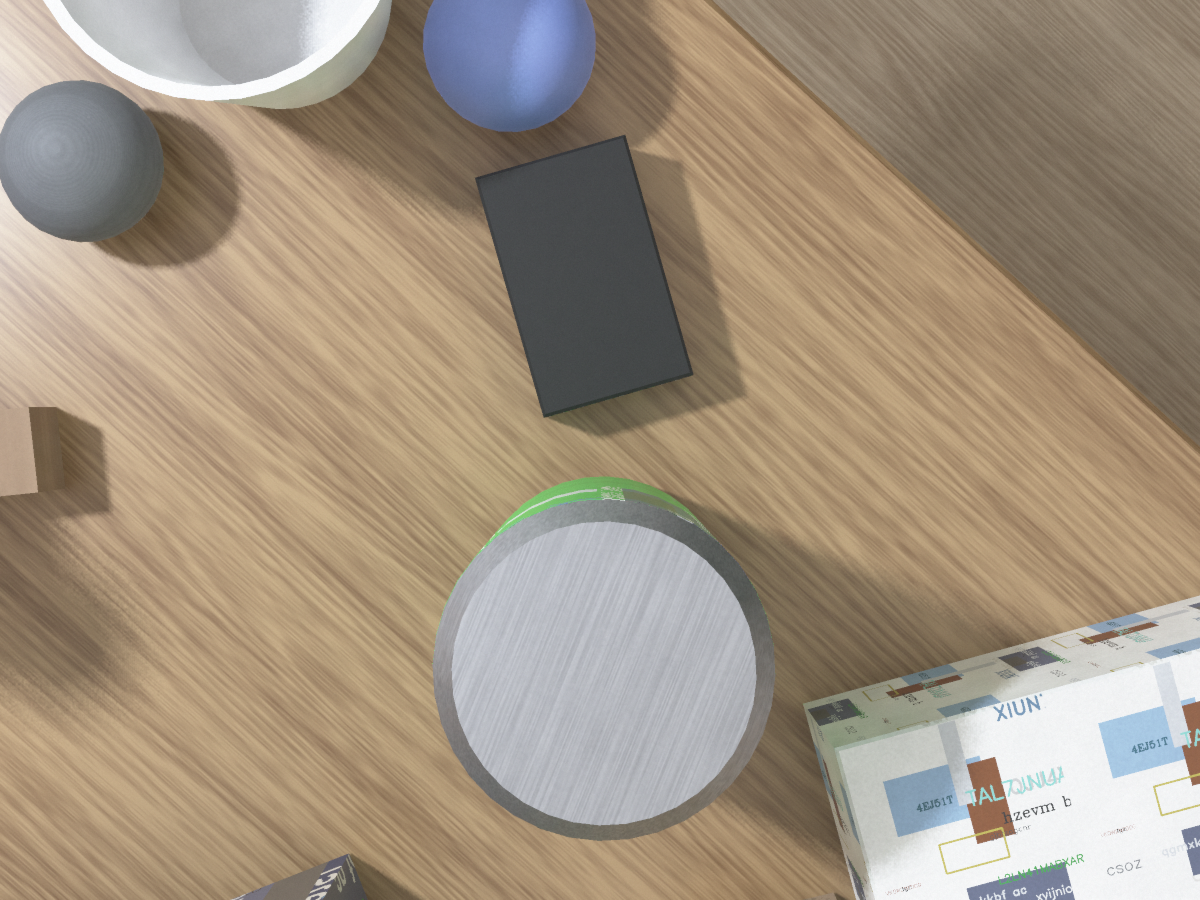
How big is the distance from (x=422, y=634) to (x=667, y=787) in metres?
0.14

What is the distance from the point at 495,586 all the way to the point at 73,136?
16.6 centimetres

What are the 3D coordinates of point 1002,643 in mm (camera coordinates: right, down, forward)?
(106, 51, 440)

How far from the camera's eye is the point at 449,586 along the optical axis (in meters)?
0.44

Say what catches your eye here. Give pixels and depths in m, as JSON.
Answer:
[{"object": "ball", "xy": [80, 161], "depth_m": 0.399}, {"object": "box", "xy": [584, 276], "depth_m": 0.417}]

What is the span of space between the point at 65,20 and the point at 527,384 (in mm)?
145

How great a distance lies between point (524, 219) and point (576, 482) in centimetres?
6.7

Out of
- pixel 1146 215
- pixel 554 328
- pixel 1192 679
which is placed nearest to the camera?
pixel 1192 679

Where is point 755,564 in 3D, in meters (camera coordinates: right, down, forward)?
(0.041, 0.030, 0.440)

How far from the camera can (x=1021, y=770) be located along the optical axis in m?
0.38

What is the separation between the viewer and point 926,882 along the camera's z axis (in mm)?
381

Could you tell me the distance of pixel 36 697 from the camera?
0.44 metres

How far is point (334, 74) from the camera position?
391 mm

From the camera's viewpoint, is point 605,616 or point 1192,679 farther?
point 1192,679

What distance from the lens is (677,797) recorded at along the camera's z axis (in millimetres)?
319

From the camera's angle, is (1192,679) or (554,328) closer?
(1192,679)

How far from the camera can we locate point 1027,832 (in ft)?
1.25

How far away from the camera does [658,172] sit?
0.44 meters
